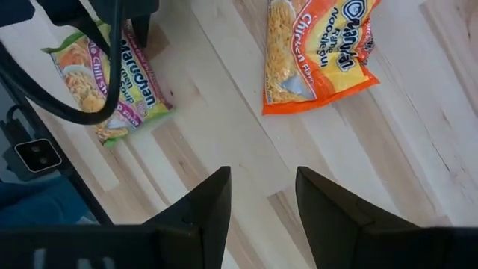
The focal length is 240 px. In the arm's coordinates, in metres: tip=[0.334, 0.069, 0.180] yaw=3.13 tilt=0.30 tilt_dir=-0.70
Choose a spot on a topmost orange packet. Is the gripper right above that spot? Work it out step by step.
Topmost orange packet: pixel (321, 44)
Going straight down, the gripper lands at: (287, 126)
Gap right in the image ≈ 0.032 m
Gap up in the image ≈ 0.083 m
Image right, in the arm's axes = (cos(yaw), sin(yaw)) = (cos(3.13), sin(3.13)) = (-1.000, 0.012)
Image up, in the arm's axes = (-sin(yaw), cos(yaw)) = (-0.012, -1.000)
Move = gap right · image right + gap up · image up = 0.032 · (-1.000, 0.012) + 0.083 · (-0.012, -1.000) = (-0.033, -0.083) m
New position = tip + move = (0.334, 0.069) + (-0.033, -0.083) = (0.301, -0.014) m
Distance to move = √((-0.033)² + (-0.083)²) = 0.089 m
Lined up (within 0.02 m)? 0.089 ≥ 0.02, so no
